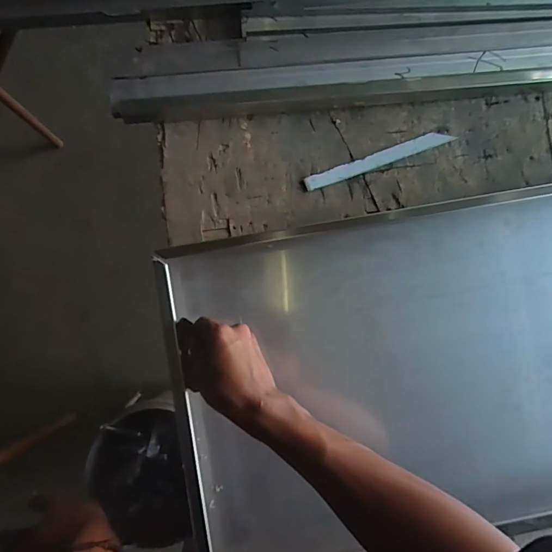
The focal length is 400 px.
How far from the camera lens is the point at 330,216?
538 millimetres

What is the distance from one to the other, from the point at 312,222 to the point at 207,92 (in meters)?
0.222

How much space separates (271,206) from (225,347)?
22.4 cm

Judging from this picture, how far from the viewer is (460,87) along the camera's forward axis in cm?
55.8

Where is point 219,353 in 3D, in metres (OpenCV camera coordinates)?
(-0.056, 0.076, 0.396)

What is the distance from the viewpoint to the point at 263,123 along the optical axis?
0.549m

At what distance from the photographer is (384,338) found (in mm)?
517

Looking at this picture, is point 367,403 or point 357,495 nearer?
point 357,495

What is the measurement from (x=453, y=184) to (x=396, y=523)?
0.428 m

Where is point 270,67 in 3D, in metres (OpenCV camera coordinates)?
(-0.007, -0.278, 0.533)

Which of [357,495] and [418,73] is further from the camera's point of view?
[418,73]

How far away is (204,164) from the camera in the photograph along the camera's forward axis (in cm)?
53.9

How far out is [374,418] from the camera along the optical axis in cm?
50.5

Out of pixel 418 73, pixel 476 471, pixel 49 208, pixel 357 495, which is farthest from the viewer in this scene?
pixel 49 208

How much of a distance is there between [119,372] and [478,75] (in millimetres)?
1316

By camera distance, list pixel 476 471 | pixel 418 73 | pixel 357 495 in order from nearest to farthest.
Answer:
pixel 357 495
pixel 476 471
pixel 418 73

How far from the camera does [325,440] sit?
349 mm

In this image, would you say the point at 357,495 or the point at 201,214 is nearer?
the point at 357,495

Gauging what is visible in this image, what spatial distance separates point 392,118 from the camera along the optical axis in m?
0.559

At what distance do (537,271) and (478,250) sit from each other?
8.2cm

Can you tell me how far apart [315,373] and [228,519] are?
208mm

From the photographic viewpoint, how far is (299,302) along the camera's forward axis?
53.9 cm

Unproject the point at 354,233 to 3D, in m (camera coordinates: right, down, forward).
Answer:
(0.103, -0.056, 0.526)
